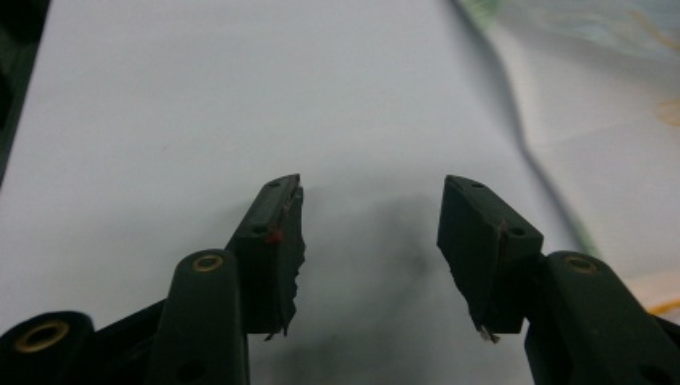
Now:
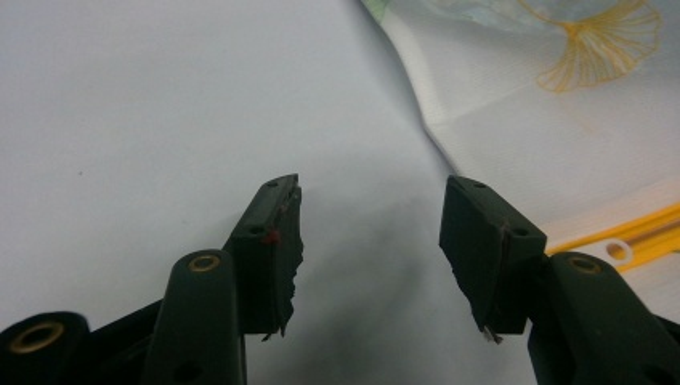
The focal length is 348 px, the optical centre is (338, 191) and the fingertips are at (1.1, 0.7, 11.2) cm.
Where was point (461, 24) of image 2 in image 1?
[574, 42]
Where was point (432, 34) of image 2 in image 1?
[541, 49]
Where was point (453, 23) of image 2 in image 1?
[565, 39]
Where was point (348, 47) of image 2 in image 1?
[444, 53]
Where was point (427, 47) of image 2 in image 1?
[535, 62]
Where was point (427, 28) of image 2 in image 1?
[536, 41]
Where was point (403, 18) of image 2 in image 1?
[509, 29]
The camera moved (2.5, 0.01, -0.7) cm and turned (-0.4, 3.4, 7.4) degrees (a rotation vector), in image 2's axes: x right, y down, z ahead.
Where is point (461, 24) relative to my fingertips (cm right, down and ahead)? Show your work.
Same point in image 1: (574, 42)
Lens distortion: small
Corrected for the turn = (574, 42) rotated by (0.4, -3.4, -7.4) degrees = (525, 18)
Parallax in x = 525 - 461 = 64 px
Pixels from centre = 525 - 338 = 187 px
Depth = (focal length * move right - pixels from centre * move ahead) / parallax = (348 * 2.5 - 187 * (-0.7)) / 64 = (870 - (-130.9)) / 64 = 1000.9 / 64 = 15.6 cm
Right of the camera = (x - centre x) * depth / focal length = (461 - 338) * 15.6 / 348 = 5.5 cm
Down from the camera = (y - centre y) * depth / focal length = (24 - 191) * 15.6 / 348 = -7.5 cm
Offset = (right, down, depth) - fingertips = (5.5, -7.5, 15.6) - (1.1, 0.7, 11.2) = (4.4, -8.2, 4.4) cm
Would the fingertips close on that exact spot? no
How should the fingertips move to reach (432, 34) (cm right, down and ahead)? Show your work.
Same point in image 1: (541, 49)
Lens distortion: small
Corrected for the turn = (541, 49) rotated by (0.4, -3.4, -7.4) degrees = (496, 28)
Parallax in x = 496 - 432 = 64 px
Pixels from centre = 496 - 338 = 158 px
Depth = (focal length * move right - pixels from centre * move ahead) / parallax = (348 * 2.5 - 158 * (-0.7)) / 64 = (870 - (-110.6)) / 64 = 980.6 / 64 = 15.3 cm
Right of the camera = (x - centre x) * depth / focal length = (432 - 338) * 15.3 / 348 = 4.1 cm
Down from the camera = (y - centre y) * depth / focal length = (34 - 191) * 15.3 / 348 = -6.9 cm
Offset = (right, down, depth) - fingertips = (4.1, -6.9, 15.3) - (1.1, 0.7, 11.2) = (3.0, -7.6, 4.1) cm
Would the fingertips close on that exact spot? no
